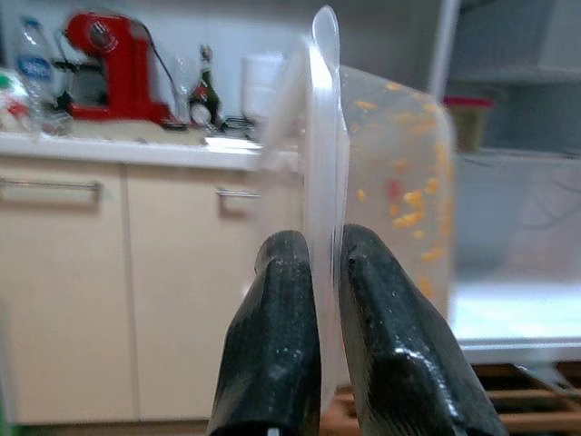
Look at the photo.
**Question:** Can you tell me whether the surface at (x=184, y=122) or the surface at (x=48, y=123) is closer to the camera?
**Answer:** The surface at (x=48, y=123)

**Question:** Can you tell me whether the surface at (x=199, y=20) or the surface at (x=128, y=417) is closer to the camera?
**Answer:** The surface at (x=128, y=417)

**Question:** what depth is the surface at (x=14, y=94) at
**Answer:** Approx. 67.6 cm

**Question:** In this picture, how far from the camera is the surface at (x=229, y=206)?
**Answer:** Approx. 73.2 cm

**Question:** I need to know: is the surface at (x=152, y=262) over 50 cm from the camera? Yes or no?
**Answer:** Yes

